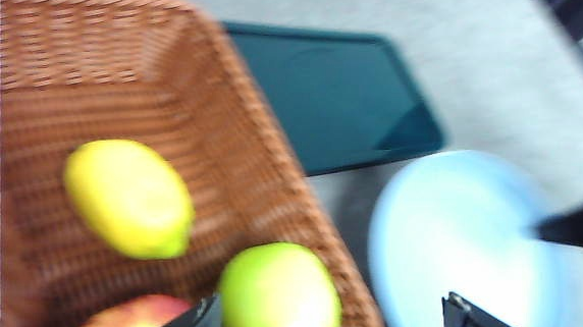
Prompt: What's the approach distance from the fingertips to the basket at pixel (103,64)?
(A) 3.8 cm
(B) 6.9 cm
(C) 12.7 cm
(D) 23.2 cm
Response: D

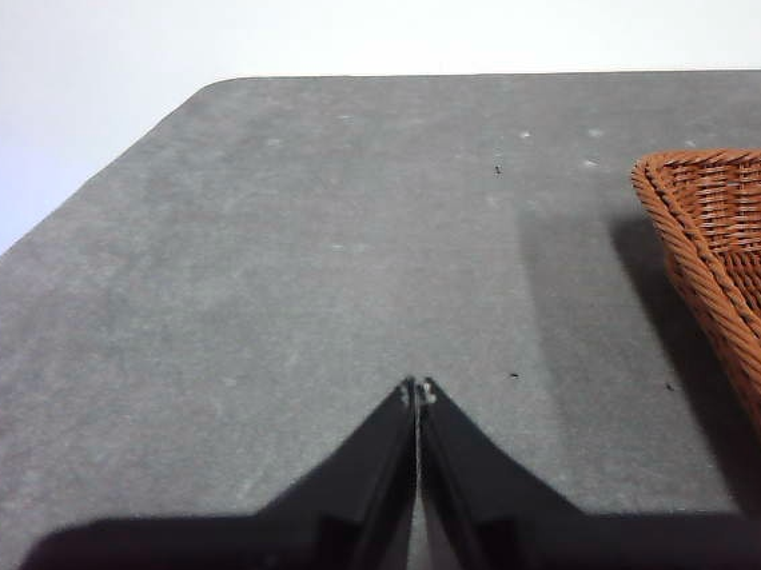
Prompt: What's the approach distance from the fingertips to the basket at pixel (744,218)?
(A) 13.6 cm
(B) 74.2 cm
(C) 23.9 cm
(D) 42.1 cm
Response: C

